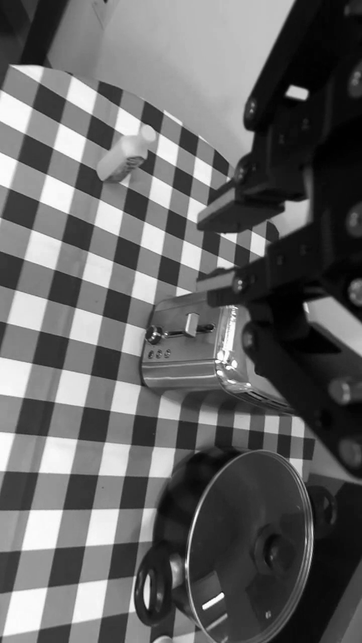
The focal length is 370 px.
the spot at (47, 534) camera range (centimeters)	46.4
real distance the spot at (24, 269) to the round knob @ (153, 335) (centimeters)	19.2
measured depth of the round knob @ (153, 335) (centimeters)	51.8
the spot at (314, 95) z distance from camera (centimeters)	8.9
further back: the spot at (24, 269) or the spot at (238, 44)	spot at (238, 44)
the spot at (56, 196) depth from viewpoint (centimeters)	52.4
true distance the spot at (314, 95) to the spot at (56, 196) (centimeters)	49.8
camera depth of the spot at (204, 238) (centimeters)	68.0
